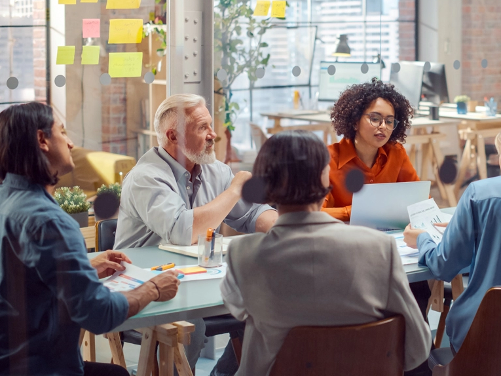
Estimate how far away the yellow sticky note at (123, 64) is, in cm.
308.0
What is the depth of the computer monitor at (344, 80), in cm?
414.8
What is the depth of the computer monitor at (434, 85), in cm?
467.6
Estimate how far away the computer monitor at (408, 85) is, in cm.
455.9
